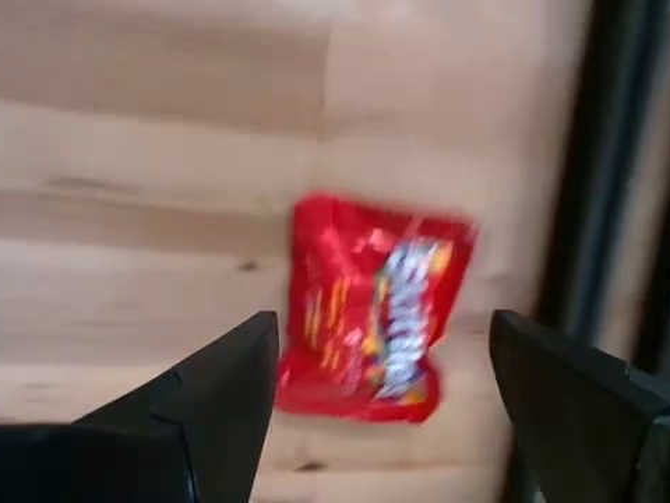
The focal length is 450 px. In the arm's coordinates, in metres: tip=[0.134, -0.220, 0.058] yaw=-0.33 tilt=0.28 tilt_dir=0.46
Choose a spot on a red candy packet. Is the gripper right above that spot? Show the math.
Red candy packet: at (381, 259)
Going straight down, the gripper lands at: (344, 275)
Error right in the image ≈ 0.014 m
Error up in the image ≈ 0.006 m
Image right, in the arm's axes = (cos(yaw), sin(yaw)) = (cos(-0.33), sin(-0.33)) = (0.946, -0.324)
Image up, in the arm's axes = (-sin(yaw), cos(yaw)) = (0.324, 0.946)
Move = error right × image right + error up × image up = 0.014 × (0.946, -0.324) + 0.006 × (0.324, 0.946) = (0.015, 0.001) m
Goal = tip + move = (0.134, -0.220) + (0.015, 0.001) = (0.149, -0.219) m
Distance to move = √(0.015² + 0.001²) = 0.015 m
Lined up (within 0.02 m)? 0.015 < 0.02, so yes
